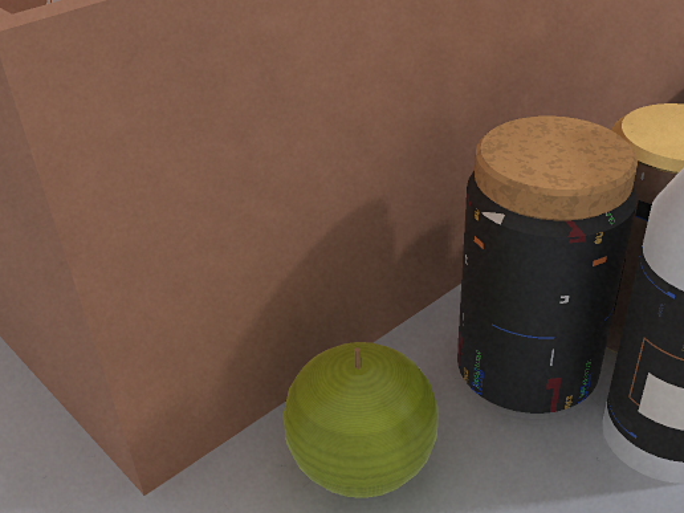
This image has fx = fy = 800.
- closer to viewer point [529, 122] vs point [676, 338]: Point [676, 338].
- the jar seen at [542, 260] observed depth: 13.3 inches.
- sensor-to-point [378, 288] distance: 17.0 inches.
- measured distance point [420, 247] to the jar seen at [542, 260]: 4.4 inches.
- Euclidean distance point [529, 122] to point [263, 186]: 5.0 inches.
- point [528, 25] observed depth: 16.7 inches.
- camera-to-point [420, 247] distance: 17.4 inches.
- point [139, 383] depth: 13.4 inches.
